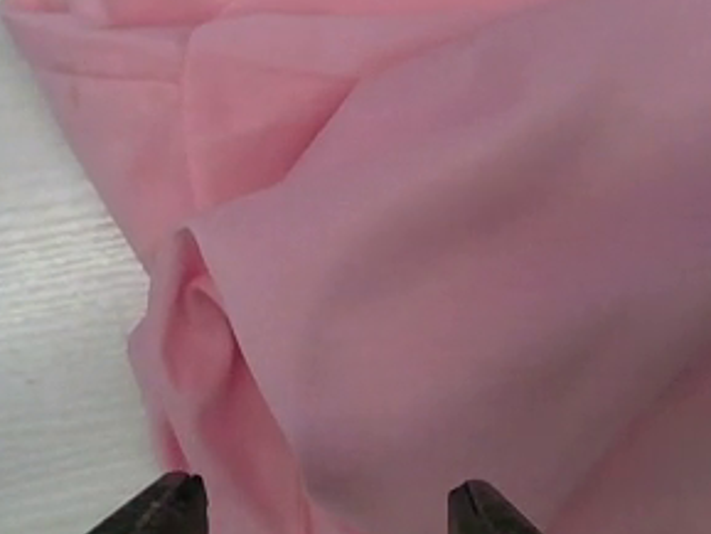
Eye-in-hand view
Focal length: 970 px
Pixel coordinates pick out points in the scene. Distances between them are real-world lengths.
From point 520,200 to point 104,114 it is twelve centimetres.
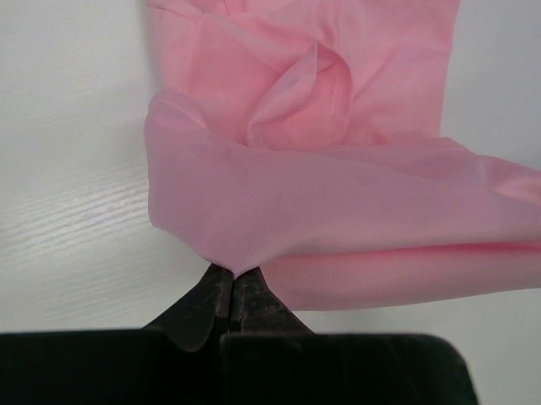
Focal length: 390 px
From point 121,73 to point 503,371 it is forty-three centimetres.
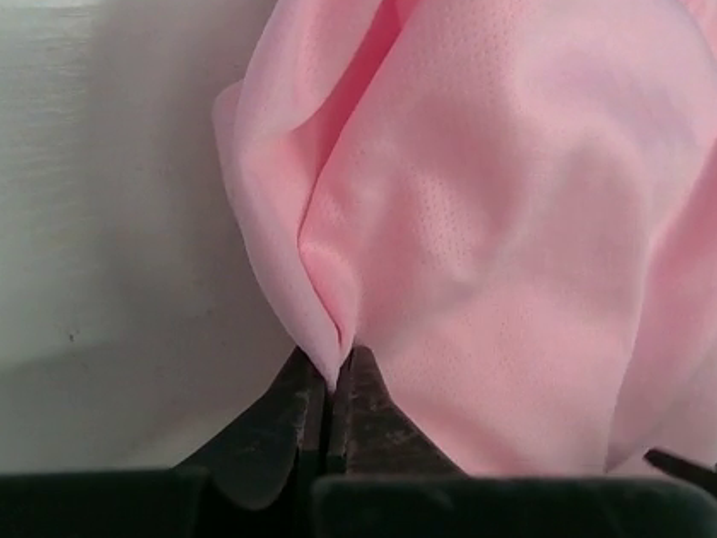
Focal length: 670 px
From point 234,152 to point 202,14 it is three centimetres.
